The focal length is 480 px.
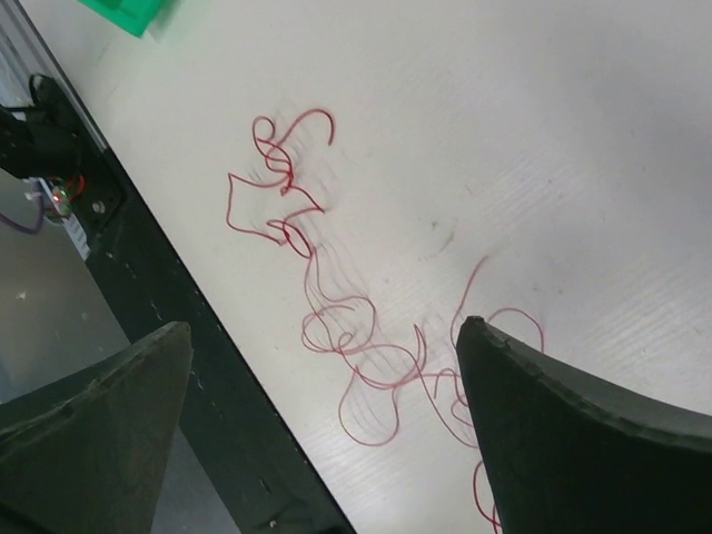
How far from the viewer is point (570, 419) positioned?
8.3cm

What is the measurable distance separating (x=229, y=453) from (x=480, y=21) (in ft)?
1.492

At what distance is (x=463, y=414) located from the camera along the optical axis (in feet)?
1.245

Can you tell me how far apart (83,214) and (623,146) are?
0.548 metres

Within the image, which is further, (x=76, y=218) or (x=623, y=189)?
(x=76, y=218)

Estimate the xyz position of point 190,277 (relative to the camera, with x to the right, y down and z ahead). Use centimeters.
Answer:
(-17.3, 1.1, 49.3)

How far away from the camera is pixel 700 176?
0.298 m

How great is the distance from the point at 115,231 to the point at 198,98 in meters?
0.191

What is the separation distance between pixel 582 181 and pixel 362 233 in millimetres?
165

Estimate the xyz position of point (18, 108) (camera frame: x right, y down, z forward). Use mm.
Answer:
(-416, -195, 564)

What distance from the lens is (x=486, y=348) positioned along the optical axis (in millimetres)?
125

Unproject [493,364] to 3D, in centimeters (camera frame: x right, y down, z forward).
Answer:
(3.3, 2.4, 12.0)

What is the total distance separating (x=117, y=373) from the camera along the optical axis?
0.095 m

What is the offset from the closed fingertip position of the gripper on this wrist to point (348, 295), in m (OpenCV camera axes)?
(0.003, 0.005, 0.263)

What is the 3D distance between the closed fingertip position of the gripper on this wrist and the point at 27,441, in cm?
9.2

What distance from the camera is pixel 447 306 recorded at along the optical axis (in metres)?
0.375

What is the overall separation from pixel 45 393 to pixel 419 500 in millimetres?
378

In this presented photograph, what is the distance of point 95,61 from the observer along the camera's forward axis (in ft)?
1.713

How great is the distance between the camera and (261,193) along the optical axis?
17.29 inches

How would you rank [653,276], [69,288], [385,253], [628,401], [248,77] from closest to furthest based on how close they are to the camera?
[628,401] → [653,276] → [385,253] → [248,77] → [69,288]

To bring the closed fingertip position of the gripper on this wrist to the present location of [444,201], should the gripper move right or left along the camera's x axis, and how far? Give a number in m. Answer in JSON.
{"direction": "right", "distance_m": 0.076}

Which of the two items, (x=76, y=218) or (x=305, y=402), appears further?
(x=76, y=218)

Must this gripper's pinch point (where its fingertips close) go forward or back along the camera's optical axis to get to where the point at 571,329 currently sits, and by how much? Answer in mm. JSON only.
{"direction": "forward", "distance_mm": 190}

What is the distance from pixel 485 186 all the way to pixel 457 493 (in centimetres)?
24.3

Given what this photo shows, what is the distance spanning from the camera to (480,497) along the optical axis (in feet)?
1.248

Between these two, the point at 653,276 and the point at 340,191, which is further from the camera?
the point at 340,191

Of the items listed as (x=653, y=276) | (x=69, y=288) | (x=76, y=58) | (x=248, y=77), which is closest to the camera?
(x=653, y=276)
